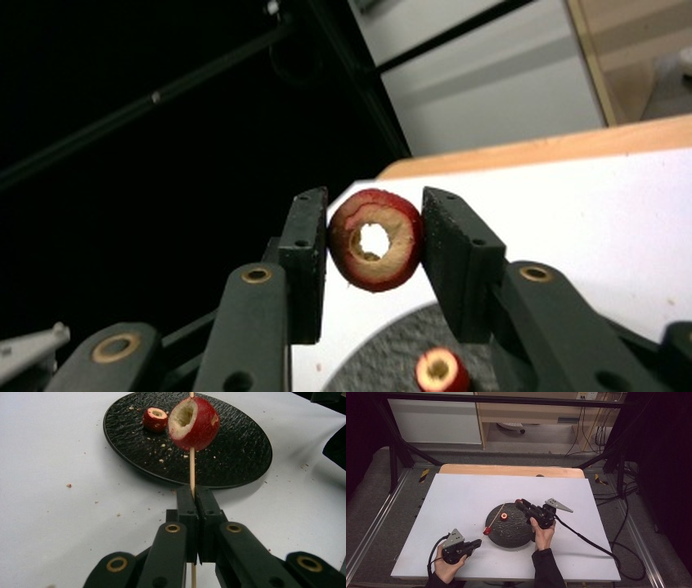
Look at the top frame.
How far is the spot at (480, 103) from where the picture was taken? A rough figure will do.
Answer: 150 centimeters
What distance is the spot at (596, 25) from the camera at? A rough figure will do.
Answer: 115 centimeters
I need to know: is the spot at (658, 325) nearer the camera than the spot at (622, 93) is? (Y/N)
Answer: Y
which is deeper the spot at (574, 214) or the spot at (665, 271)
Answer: The spot at (574, 214)
